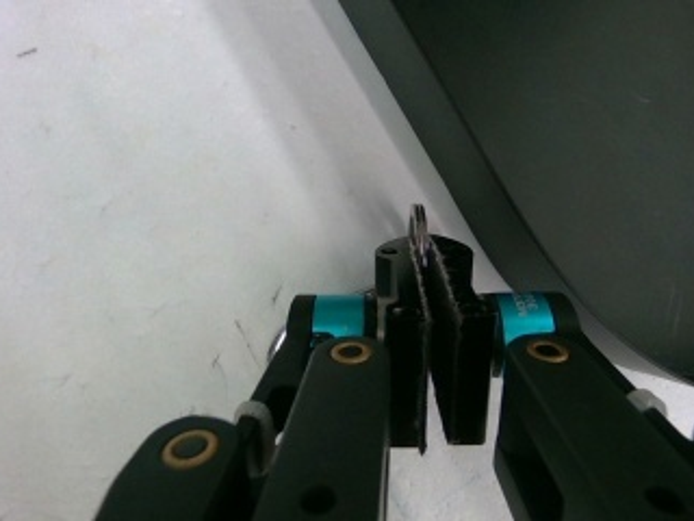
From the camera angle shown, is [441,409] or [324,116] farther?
[324,116]

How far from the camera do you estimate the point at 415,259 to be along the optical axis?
0.091 meters

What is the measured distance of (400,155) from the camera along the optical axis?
12.5cm

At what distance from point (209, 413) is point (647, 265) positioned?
123mm

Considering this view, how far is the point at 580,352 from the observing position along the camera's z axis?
6.9 cm

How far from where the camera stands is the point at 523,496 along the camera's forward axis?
68 millimetres

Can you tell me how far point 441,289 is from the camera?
0.085 metres

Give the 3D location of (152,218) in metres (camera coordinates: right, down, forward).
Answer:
(-0.048, -0.011, 0.120)

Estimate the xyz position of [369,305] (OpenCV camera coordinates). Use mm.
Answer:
(4, 8, 86)

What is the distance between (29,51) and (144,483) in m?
0.117

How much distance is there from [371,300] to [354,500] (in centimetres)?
4.3

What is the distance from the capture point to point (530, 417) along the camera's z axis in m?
0.063

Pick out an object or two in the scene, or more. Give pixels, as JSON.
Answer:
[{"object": "thin metal ring", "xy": [415, 226]}]

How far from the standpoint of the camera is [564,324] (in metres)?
0.079

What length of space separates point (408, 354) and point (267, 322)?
0.167 ft

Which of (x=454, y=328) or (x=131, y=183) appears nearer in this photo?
(x=454, y=328)

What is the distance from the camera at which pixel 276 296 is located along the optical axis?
0.396 ft
